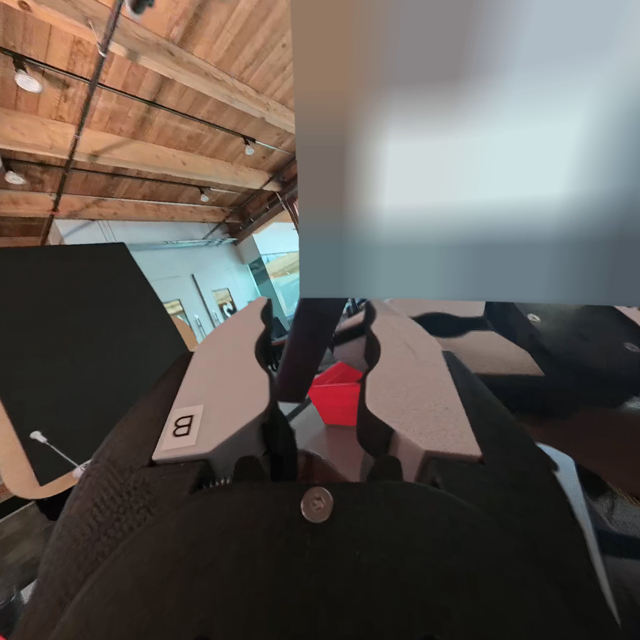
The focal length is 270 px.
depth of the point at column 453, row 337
13.0 cm
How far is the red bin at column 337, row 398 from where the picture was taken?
56.2 cm
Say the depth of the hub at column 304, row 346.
13.5 cm
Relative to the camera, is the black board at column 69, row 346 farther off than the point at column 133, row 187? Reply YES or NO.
NO
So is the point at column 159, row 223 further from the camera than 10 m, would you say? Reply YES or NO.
NO
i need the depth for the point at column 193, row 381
8.5 cm
